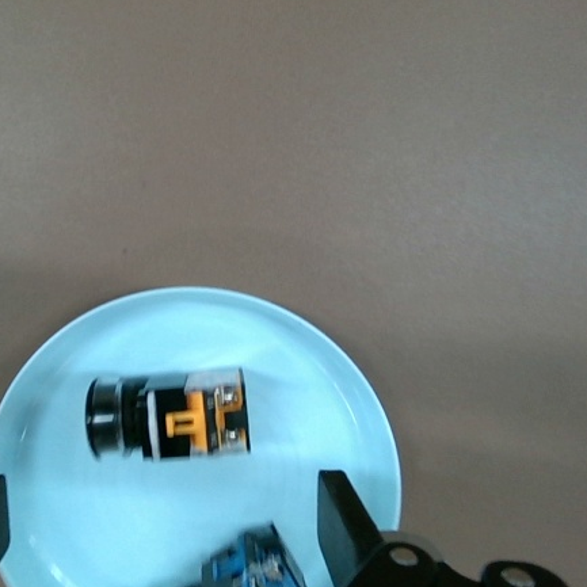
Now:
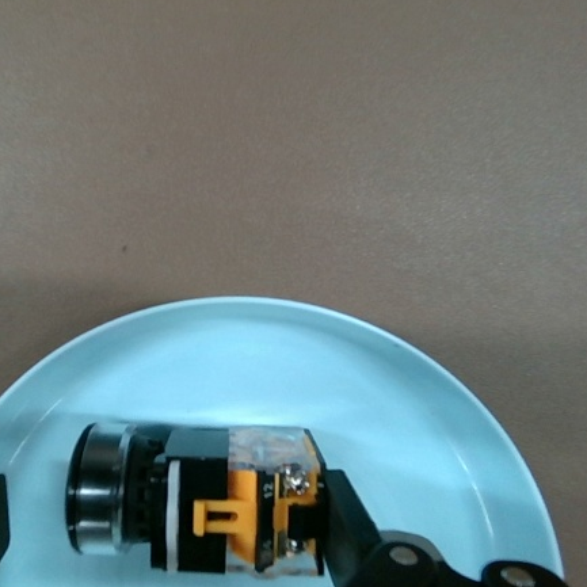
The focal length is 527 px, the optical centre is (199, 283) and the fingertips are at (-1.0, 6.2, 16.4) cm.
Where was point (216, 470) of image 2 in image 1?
[177, 394]
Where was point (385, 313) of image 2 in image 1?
[300, 301]
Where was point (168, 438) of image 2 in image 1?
[147, 381]
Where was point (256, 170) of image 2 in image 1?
[217, 200]
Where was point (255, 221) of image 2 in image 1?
[215, 236]
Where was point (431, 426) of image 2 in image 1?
[323, 372]
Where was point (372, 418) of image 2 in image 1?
[284, 366]
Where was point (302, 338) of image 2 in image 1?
[241, 314]
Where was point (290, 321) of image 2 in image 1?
[233, 304]
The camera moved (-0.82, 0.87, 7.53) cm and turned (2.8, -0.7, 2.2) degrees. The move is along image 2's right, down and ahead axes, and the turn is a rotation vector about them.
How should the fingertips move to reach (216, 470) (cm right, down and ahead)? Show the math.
In image 1: (177, 394)
Lens distortion: small
With the camera's turn undone = (177, 394) rotated by (-2.8, 0.7, -2.2) degrees = (188, 422)
Shift in y = 422 - 470 = -48 px
Pixels from centre = 422 - 283 = 139 px
Depth = (focal length * move down - pixels from centre * move ahead) / shift = (527 * 0.87 - 139 * 7.53) / (-48) = (458.49 - 1046.67) / (-48) = -588.18 / (-48) = 12.3 cm
Right of the camera = (x - centre x) * depth / focal length = (216 - 199) * 12.3 / 527 = 0.4 cm
Down from the camera = (y - centre y) * depth / focal length = (470 - 283) * 12.3 / 527 = 4.4 cm
Offset = (right, down, depth) - fingertips = (0.4, 4.4, 12.3) - (-1.0, 6.2, 16.4) = (1.4, -1.8, -4.1) cm
Between the fingers? no
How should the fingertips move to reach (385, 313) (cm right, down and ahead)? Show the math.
In image 1: (300, 301)
Lens distortion: small
With the camera's turn undone = (300, 301) rotated by (-2.8, 0.7, -2.2) degrees = (308, 323)
Shift in x = 308 - 385 = -77 px
Pixels from centre = 308 - 199 = 109 px
Depth = (focal length * move right - pixels from centre * move ahead) / shift = (527 * (-0.82) - 109 * 7.53) / (-77) = (-432.14 - 820.77) / (-77) = -1252.91 / (-77) = 16.3 cm
Right of the camera = (x - centre x) * depth / focal length = (385 - 199) * 16.3 / 527 = 5.8 cm
Down from the camera = (y - centre y) * depth / focal length = (313 - 283) * 16.3 / 527 = 0.9 cm
Offset = (right, down, depth) - fingertips = (5.8, 0.9, 16.3) - (-1.0, 6.2, 16.4) = (6.8, -5.3, -0.1) cm
Between the fingers? no
